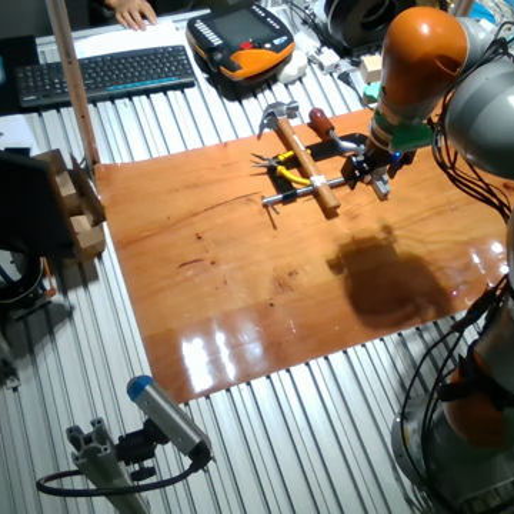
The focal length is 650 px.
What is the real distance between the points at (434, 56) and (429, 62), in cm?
1.1
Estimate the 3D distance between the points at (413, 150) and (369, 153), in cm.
9.7
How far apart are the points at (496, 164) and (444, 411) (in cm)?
38.4
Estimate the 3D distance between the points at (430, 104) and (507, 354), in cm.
42.0
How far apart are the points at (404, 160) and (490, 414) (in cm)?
56.6
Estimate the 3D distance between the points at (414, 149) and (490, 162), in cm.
41.3
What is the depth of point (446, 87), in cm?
100.8
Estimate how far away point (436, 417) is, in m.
1.015
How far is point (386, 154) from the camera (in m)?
1.203
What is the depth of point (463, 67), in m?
0.991
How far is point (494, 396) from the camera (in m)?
0.920
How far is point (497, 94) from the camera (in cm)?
84.2
